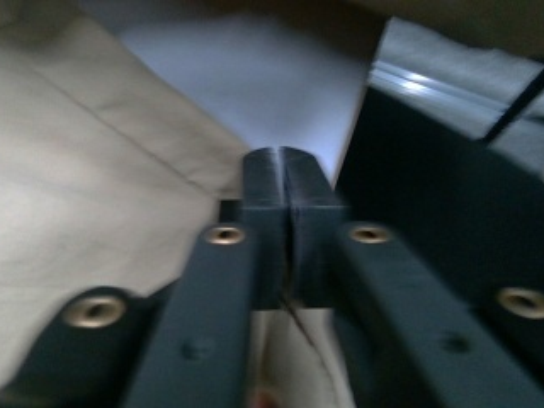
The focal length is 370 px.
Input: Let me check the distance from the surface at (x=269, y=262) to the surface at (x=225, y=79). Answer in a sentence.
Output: The vector from the surface at (x=269, y=262) to the surface at (x=225, y=79) has a length of 7.9cm.
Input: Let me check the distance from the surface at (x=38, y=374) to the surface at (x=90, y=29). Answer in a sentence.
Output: The vector from the surface at (x=38, y=374) to the surface at (x=90, y=29) has a length of 12.6cm.
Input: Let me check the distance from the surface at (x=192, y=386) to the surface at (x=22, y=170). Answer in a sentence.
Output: The vector from the surface at (x=192, y=386) to the surface at (x=22, y=170) has a length of 10.0cm.
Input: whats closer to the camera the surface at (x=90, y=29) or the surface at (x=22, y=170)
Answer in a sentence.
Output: In the depth comparison of the surface at (x=90, y=29) and the surface at (x=22, y=170), the closer one is the surface at (x=22, y=170).
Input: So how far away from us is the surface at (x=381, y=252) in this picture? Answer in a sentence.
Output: From the lens, the surface at (x=381, y=252) is about 7.0cm away.
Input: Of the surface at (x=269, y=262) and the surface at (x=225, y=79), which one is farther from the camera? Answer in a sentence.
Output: In terms of distance to the camera, between the surface at (x=225, y=79) and the surface at (x=269, y=262) the larger belongs to the surface at (x=225, y=79).
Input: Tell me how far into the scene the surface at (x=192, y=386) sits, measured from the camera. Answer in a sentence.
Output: The distance from the camera to the surface at (x=192, y=386) is 4.5cm.
